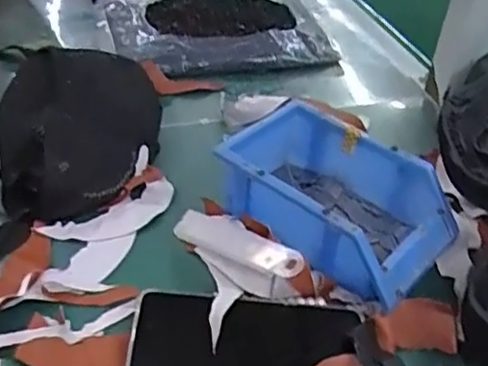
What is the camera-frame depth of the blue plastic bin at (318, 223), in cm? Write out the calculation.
Edges: (228, 137), (431, 267)
True size across the view ≈ 20.2 cm
Size in the image = √((431 − 228)² + (267 − 137)²) = 241 px
Focal length ≈ 620 px
Distance = focal length × true size ÷ size in the image = 620 × 20.2 ÷ 241 = 52.0 cm
